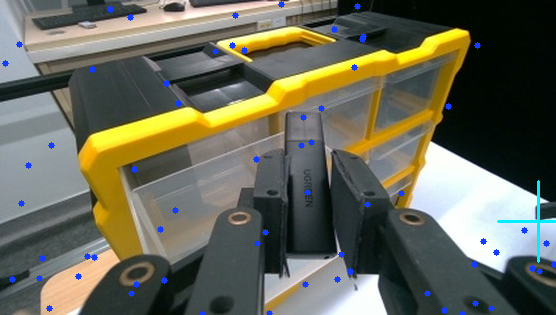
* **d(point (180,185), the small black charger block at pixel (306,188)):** 10.5 centimetres
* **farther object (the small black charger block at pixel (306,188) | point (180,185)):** point (180,185)
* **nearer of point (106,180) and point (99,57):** point (106,180)
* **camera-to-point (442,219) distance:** 49.9 centimetres
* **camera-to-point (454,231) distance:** 47.9 centimetres
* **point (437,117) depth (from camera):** 37.7 centimetres
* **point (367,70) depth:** 25.2 centimetres
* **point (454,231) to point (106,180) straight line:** 51.9 centimetres
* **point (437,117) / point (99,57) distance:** 123.0 centimetres
